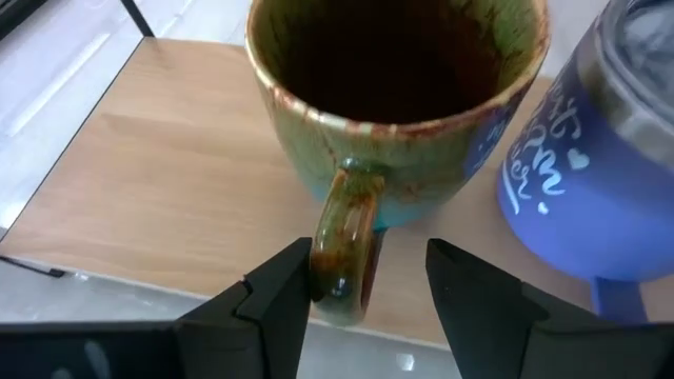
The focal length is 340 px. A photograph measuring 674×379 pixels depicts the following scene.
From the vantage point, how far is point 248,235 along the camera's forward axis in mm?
224

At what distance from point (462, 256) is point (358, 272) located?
0.028 m

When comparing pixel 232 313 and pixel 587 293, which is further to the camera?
pixel 587 293

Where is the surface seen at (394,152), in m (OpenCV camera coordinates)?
(0.015, -0.011, 0.092)

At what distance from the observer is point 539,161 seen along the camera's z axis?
0.520 ft

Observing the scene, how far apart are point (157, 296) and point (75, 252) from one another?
59 millimetres

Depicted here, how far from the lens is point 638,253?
0.477 ft

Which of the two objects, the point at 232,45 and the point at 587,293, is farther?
the point at 232,45

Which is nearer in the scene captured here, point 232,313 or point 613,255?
point 232,313

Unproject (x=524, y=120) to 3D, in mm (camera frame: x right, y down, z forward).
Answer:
(131, -51, 240)

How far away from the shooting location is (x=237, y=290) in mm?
70

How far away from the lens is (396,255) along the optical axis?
21.5cm

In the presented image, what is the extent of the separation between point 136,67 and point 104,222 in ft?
0.458

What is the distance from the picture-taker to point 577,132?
0.133m

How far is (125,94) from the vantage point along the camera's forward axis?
0.895ft

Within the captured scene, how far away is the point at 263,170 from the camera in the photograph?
24.4 centimetres

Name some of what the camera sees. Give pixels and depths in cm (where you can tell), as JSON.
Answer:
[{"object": "brown mug", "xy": [400, 105]}, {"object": "light-wood shelf", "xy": [158, 211], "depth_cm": 23.0}]

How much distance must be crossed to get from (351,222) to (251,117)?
19.7cm
